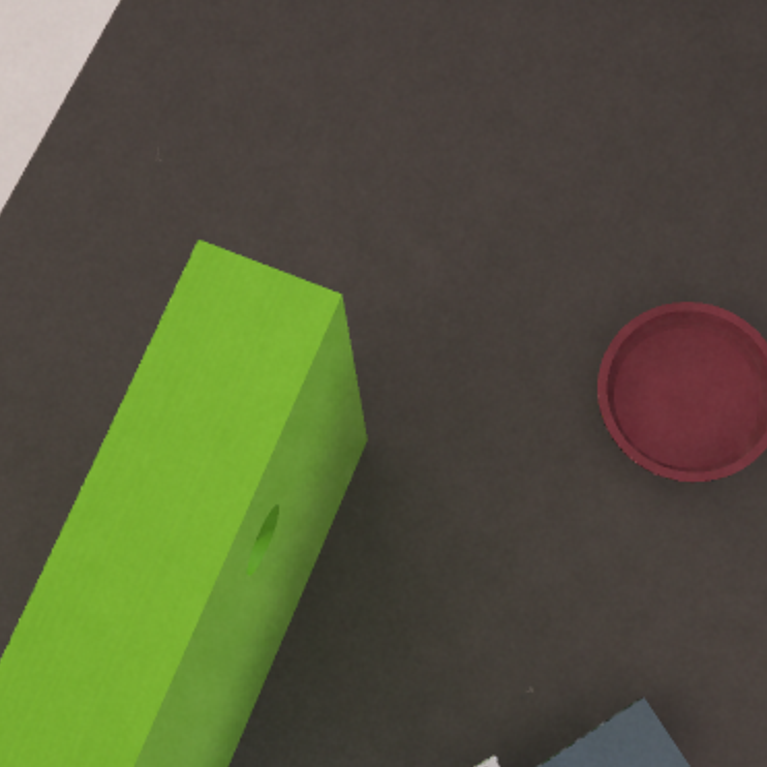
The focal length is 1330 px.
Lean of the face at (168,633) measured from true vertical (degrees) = 90
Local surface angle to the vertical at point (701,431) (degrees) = 90
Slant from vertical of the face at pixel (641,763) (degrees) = 90
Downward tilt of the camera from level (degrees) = 73
